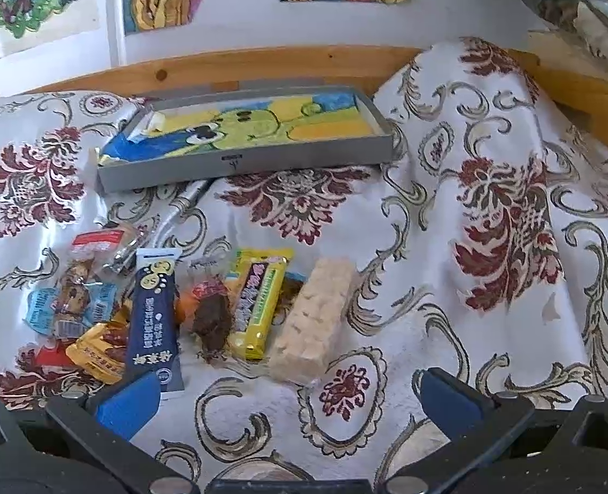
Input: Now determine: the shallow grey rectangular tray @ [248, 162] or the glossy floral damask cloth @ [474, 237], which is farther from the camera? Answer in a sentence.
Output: Given the shallow grey rectangular tray @ [248, 162] and the glossy floral damask cloth @ [474, 237], the farther one from the lens is the shallow grey rectangular tray.
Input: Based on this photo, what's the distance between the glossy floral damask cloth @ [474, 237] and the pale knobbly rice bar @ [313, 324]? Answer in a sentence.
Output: The pale knobbly rice bar @ [313, 324] lies at a distance from the glossy floral damask cloth @ [474, 237] of about 16.1cm.
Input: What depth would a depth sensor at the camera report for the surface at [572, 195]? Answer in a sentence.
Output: Seen from the camera, the surface at [572, 195] lies at a depth of 29.8cm.
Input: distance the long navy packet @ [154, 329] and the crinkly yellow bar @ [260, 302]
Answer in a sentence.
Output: The real-world distance between the long navy packet @ [154, 329] and the crinkly yellow bar @ [260, 302] is approximately 8.5cm.
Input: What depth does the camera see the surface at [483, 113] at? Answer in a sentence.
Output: Looking through the camera, the surface at [483, 113] is about 40.4cm away.
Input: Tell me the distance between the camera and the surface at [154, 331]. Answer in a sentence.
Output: From the look of it, the surface at [154, 331] is 28.4cm from the camera.
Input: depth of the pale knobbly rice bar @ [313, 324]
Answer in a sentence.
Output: The distance between the lens and the pale knobbly rice bar @ [313, 324] is 27.1cm.
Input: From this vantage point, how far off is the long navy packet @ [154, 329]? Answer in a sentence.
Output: The image puts the long navy packet @ [154, 329] at a depth of 28.5cm.
